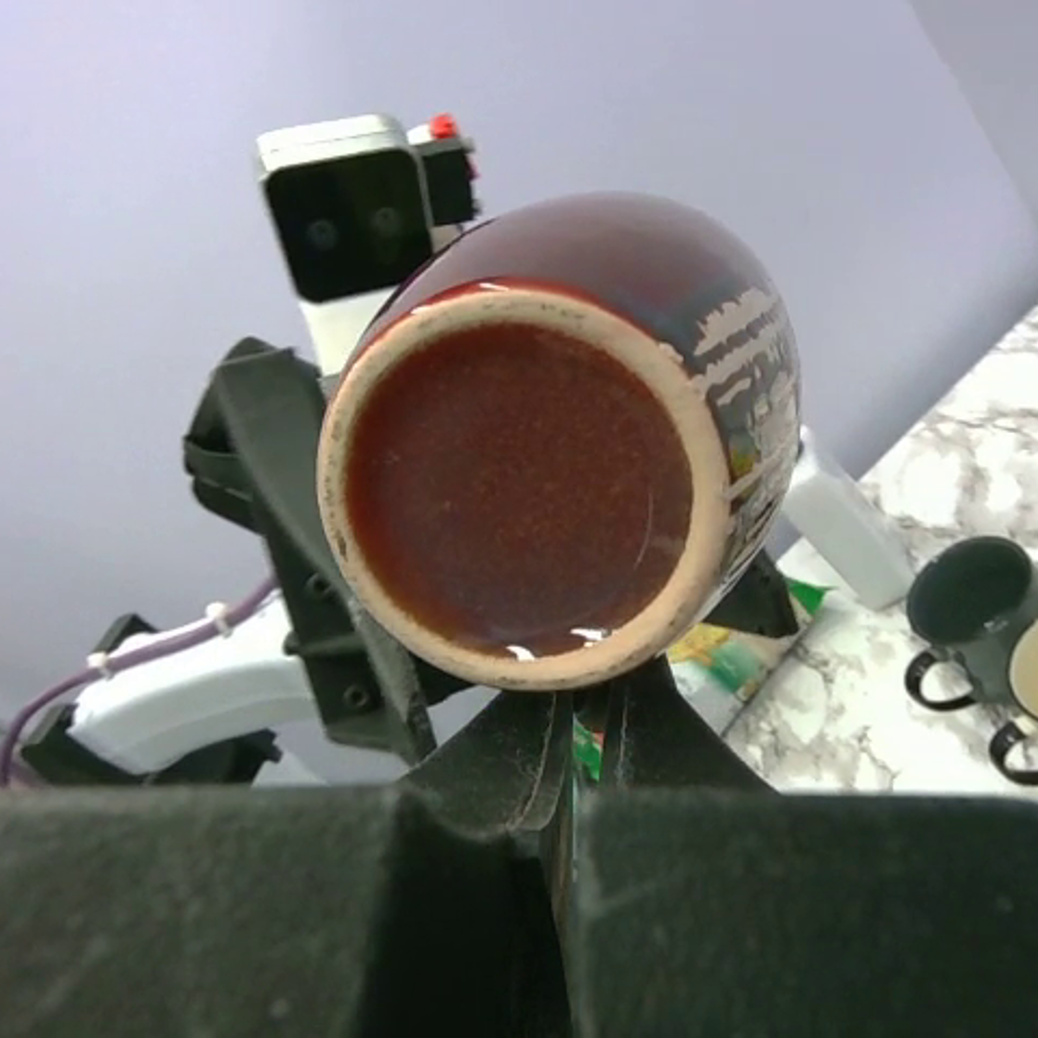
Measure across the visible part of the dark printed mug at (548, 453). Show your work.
Actual size ~ 6.5 cm
Edge pixels: (380, 622), (749, 254)
Apparent size = sqrt((749 - 380)**2 + (622 - 254)**2) = 521 px
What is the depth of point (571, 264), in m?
0.087
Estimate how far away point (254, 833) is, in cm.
3.3
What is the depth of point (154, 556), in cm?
74.9
